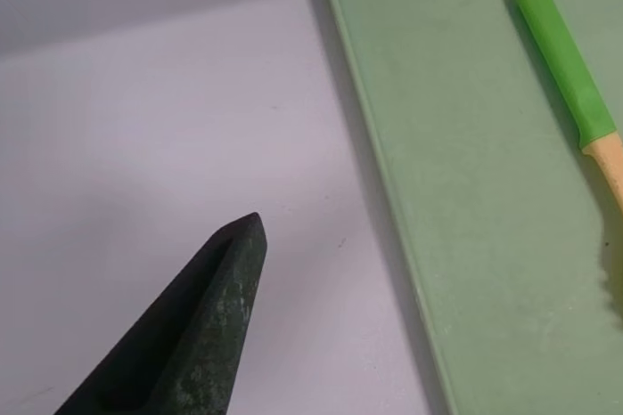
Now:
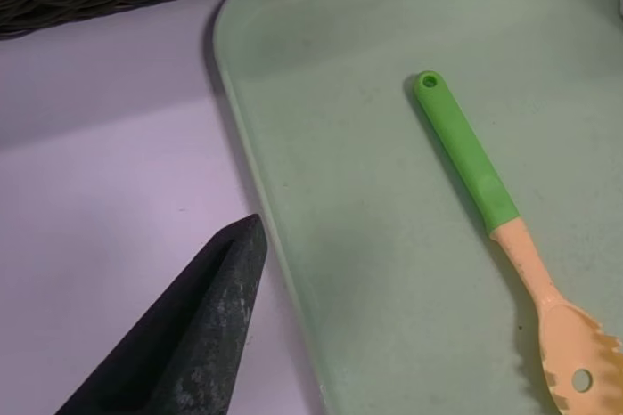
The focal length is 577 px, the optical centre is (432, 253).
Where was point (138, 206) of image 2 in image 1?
[232, 101]
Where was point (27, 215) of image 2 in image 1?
[121, 104]
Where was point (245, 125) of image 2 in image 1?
[341, 21]
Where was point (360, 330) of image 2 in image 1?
[452, 238]
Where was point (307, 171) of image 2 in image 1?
[403, 73]
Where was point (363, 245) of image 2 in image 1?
[456, 152]
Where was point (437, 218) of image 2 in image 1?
[530, 129]
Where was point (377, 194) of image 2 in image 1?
[472, 101]
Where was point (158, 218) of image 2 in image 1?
[252, 114]
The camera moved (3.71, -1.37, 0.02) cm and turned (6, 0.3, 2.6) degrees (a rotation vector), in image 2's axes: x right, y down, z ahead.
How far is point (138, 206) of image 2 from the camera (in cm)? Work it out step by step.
In image 1: (232, 101)
Lens distortion: small
Corrected for the turn = (232, 101) rotated by (-6, -0.3, -2.6) degrees = (228, 173)
Parallax in x = 228 − 138 = 90 px
Pixels from centre = 228 − 432 = -204 px
Depth = (focal length × move right − pixels from centre × move ahead) ÷ parallax = (577 × 3.71 − (-204) × 0.02) ÷ 90 = (2140.67 − (-4.08)) ÷ 90 = 2144.75 ÷ 90 = 23.8 cm
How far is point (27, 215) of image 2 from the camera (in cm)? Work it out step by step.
In image 1: (121, 104)
Lens distortion: small
Corrected for the turn = (121, 104) rotated by (-6, -0.3, -2.6) degrees = (118, 181)
Parallax in x = 118 − 27 = 91 px
Pixels from centre = 118 − 432 = -314 px
Depth = (focal length × move right − pixels from centre × move ahead) ÷ parallax = (577 × 3.71 − (-314) × 0.02) ÷ 91 = (2140.67 − (-6.28)) ÷ 91 = 2146.95 ÷ 91 = 23.6 cm
